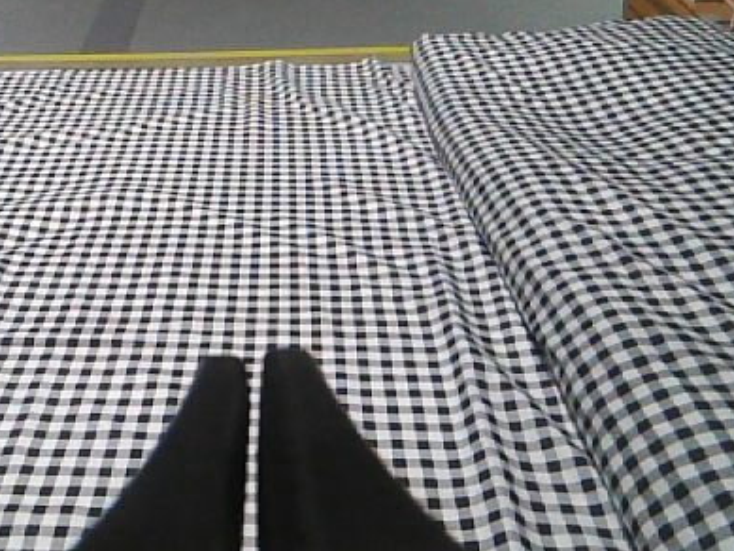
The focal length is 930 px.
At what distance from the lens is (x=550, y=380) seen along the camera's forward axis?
2.709 ft

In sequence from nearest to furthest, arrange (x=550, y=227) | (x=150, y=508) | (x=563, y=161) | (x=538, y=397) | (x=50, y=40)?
(x=150, y=508) < (x=538, y=397) < (x=550, y=227) < (x=563, y=161) < (x=50, y=40)

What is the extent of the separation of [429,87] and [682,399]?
716 millimetres

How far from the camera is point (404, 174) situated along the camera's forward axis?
1.169 m

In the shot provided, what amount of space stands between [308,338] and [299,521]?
0.801m

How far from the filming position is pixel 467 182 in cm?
109.8

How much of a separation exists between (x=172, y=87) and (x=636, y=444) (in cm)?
95.3

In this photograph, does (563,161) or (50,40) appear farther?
(50,40)

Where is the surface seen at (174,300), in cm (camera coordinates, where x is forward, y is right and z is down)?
(92.3, -19.1, 2.6)

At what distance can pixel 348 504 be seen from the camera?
0.084m

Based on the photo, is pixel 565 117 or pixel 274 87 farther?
pixel 274 87

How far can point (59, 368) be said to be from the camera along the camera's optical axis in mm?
824

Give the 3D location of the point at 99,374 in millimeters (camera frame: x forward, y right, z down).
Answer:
(820, -236, 88)

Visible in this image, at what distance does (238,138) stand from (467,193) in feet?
1.123

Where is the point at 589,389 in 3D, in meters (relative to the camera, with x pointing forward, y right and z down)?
(0.765, 0.169, 0.086)

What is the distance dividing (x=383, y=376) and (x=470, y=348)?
0.083m

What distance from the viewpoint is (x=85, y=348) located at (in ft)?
2.793

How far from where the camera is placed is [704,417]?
688 millimetres

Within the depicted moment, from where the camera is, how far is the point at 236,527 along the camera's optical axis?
80 mm

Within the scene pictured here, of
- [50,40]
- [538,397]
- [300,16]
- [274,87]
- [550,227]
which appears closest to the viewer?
[538,397]

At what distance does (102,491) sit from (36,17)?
2.915 meters

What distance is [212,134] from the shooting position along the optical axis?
1264 mm
